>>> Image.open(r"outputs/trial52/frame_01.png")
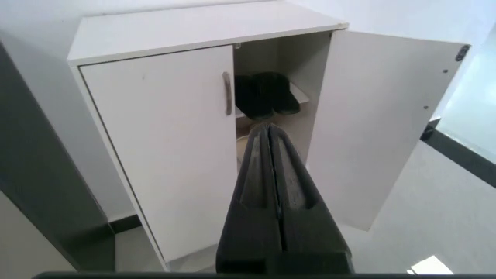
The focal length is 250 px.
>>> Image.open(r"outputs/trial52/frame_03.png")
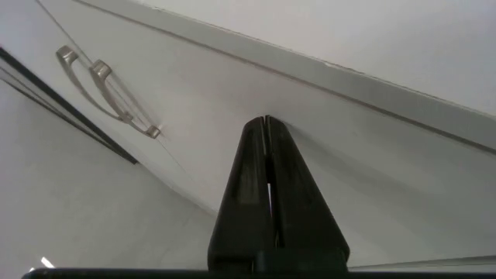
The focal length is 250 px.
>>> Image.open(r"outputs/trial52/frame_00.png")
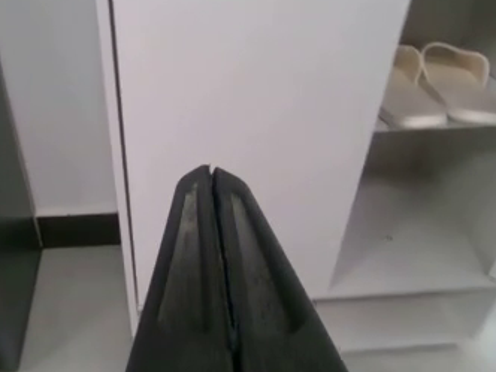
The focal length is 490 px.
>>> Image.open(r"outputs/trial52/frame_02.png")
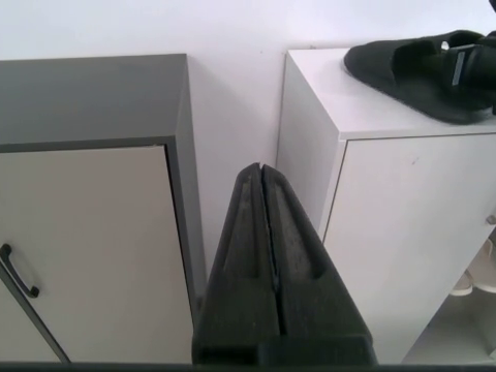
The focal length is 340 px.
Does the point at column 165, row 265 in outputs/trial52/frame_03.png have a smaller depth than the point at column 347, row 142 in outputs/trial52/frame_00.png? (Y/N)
N.
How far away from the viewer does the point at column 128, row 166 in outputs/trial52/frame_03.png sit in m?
~1.050 meters.
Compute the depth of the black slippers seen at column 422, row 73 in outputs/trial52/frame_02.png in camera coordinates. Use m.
~0.462 meters.
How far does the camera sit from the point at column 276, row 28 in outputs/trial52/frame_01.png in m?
~0.525 meters.
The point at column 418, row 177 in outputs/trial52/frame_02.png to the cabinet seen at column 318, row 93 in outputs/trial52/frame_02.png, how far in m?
~0.171 meters.
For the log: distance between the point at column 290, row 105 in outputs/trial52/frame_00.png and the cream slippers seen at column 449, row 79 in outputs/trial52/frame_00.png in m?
~0.280 meters.
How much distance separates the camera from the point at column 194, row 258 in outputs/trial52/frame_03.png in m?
~0.865 meters.
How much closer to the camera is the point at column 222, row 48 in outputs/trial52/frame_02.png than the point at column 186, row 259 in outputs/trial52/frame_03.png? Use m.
0.274 meters.
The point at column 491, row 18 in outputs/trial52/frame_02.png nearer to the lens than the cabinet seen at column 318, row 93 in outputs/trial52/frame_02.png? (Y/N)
N.
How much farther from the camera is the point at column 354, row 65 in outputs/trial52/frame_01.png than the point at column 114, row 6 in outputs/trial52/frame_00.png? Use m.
0.169 meters.
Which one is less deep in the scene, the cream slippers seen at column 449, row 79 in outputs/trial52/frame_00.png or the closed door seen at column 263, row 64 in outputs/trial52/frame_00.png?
The closed door.
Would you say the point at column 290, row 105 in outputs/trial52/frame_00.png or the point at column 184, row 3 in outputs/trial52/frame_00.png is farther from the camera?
The point at column 290, row 105 in outputs/trial52/frame_00.png.
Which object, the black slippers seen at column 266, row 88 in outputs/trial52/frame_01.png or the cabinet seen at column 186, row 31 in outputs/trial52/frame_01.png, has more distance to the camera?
The black slippers.
